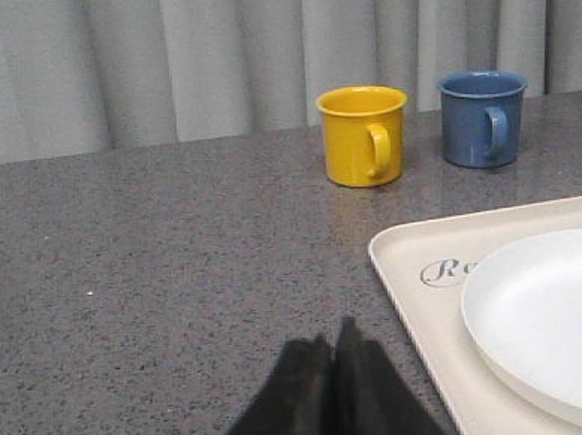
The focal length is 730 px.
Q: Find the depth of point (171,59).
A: roughly 75.0 centimetres
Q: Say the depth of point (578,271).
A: roughly 46.8 centimetres
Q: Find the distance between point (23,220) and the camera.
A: roughly 63.0 centimetres
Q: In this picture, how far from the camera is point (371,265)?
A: roughly 50.9 centimetres
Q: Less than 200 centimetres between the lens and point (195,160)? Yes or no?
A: yes
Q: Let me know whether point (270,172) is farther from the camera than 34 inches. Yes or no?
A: no
